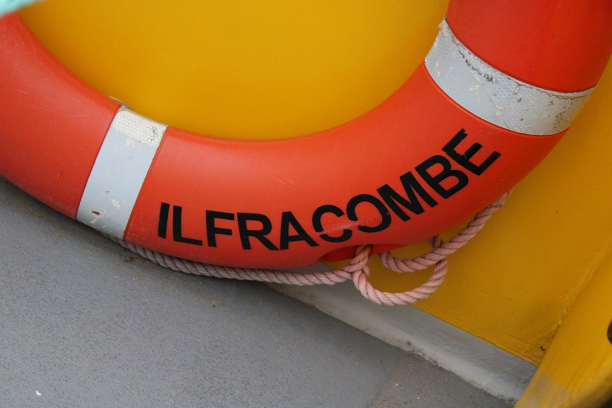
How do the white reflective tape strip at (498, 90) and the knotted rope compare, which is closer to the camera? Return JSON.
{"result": "white reflective tape strip"}
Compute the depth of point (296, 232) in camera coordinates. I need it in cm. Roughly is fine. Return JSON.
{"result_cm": 107}
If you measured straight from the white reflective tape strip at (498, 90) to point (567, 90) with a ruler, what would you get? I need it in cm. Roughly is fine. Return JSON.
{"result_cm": 6}
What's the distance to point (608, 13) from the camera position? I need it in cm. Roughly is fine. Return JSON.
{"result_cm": 92}
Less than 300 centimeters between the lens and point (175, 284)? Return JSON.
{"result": true}
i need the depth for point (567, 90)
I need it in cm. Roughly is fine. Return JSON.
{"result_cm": 95}
